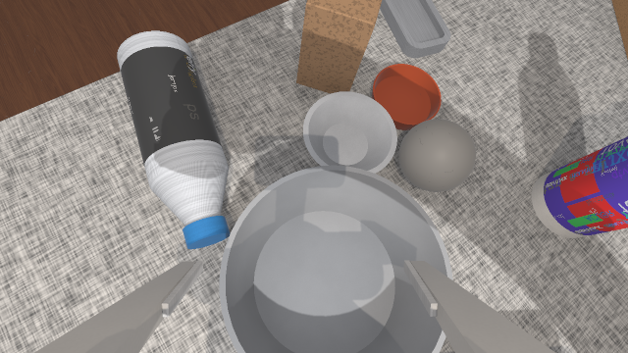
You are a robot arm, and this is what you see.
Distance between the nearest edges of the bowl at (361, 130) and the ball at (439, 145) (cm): 0.3
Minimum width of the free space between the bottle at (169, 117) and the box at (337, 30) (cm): 8.4
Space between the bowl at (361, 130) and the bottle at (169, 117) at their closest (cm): 6.3
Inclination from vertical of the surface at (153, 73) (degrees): 87
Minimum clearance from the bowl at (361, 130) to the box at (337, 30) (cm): 0.9
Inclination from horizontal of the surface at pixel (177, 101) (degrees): 17
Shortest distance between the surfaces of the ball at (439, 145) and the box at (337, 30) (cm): 6.5
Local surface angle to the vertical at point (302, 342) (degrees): 90
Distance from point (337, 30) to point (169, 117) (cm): 13.5
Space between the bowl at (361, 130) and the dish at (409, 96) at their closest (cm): 0.6
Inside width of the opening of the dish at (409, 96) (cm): 6.2
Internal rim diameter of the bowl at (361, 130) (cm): 7.1
